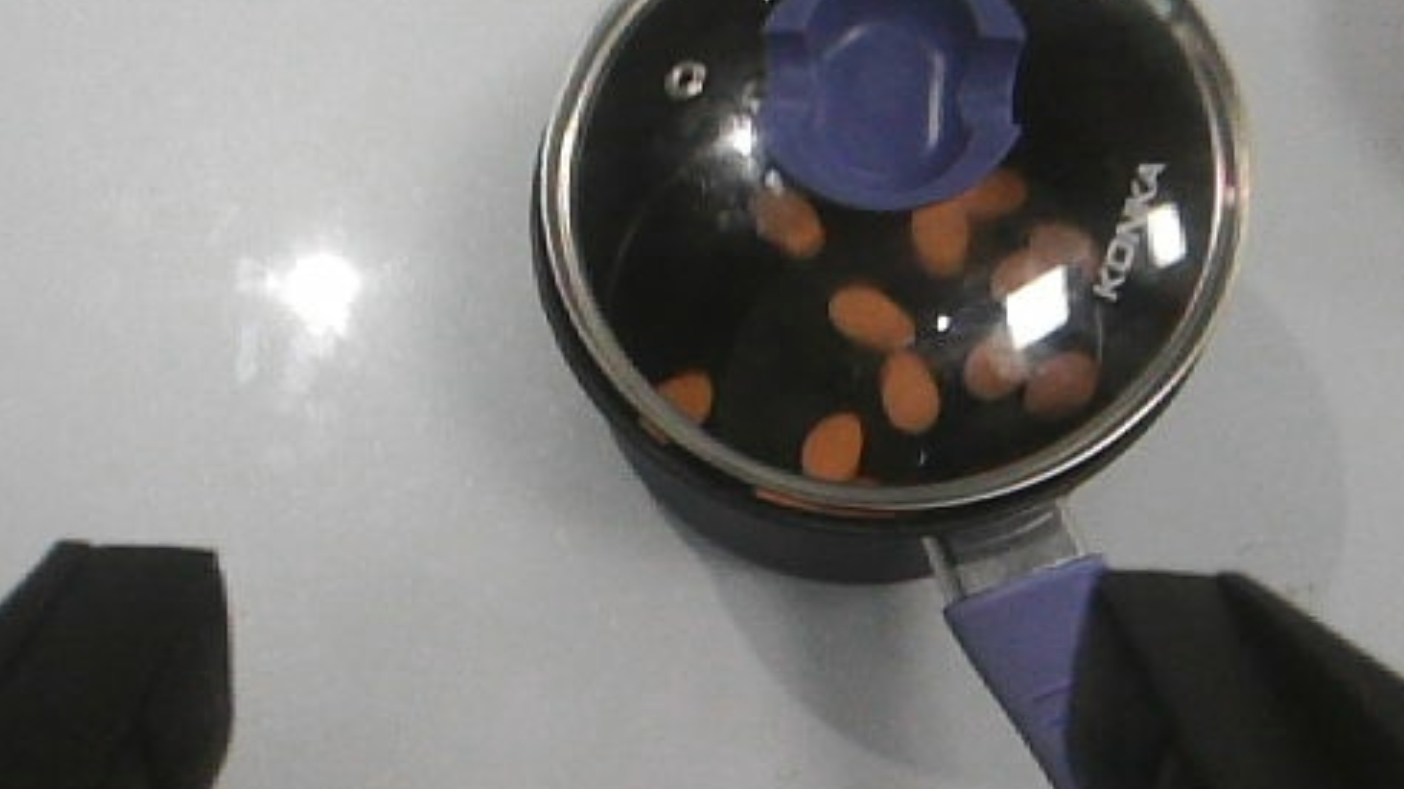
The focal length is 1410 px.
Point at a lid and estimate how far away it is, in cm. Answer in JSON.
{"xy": [893, 162], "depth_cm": 30.5}
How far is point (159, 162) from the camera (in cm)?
47.9
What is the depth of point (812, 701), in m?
0.40
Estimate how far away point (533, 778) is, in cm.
39.3
